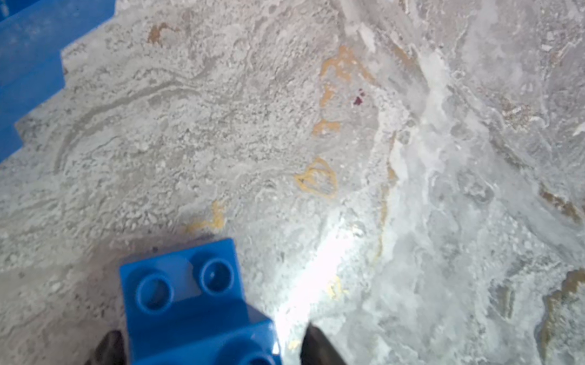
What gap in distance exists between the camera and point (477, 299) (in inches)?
6.44

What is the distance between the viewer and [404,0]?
0.545 ft

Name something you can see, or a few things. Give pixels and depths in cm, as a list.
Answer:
- small blue brick [183,287]: 9.3 cm

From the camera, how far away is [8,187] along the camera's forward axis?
93 mm

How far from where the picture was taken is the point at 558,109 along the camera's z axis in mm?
197

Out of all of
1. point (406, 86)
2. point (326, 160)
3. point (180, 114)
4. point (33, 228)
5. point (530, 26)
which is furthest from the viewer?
point (530, 26)

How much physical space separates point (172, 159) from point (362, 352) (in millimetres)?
90

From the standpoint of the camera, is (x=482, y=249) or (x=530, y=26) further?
(x=530, y=26)

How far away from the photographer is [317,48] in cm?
14.5

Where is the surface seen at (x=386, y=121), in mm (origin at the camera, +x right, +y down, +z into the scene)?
(35, -24, 155)

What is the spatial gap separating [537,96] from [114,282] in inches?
7.74

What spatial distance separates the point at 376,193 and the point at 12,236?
12.4 centimetres

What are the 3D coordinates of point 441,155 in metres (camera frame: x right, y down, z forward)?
(0.058, -0.012, 0.165)

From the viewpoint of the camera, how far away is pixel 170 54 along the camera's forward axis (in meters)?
0.12

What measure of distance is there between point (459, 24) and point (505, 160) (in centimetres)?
5.9

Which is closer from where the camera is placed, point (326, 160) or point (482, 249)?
point (326, 160)

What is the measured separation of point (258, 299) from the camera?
0.409 ft

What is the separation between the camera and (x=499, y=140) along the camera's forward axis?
0.18 m
